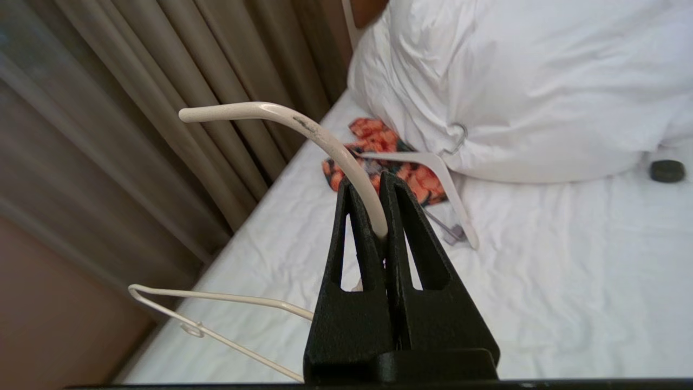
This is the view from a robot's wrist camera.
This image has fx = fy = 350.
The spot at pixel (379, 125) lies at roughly 111.2 centimeters from the camera.
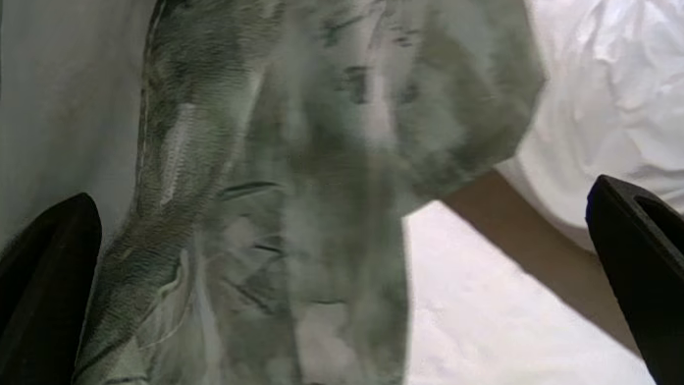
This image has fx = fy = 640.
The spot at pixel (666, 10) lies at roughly 96.7 centimeters from the camera.
